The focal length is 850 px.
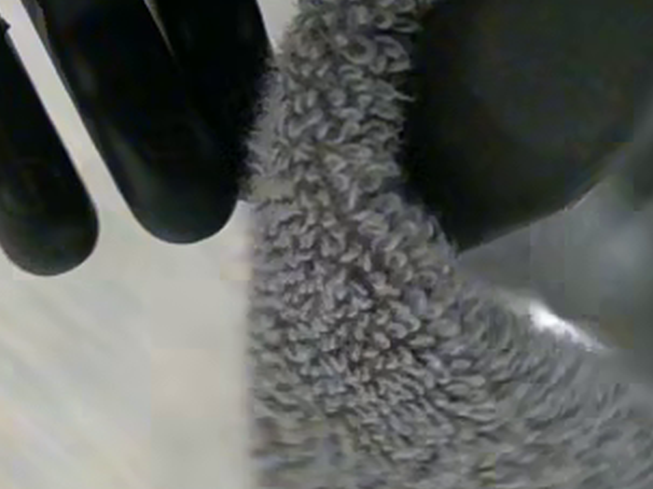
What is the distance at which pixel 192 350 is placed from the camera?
1.743ft

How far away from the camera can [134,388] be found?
0.520 meters

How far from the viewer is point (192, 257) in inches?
20.98

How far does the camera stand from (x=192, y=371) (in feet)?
1.742

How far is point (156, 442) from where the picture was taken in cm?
52.3

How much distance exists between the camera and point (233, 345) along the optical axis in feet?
1.776

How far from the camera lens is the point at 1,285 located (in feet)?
1.629
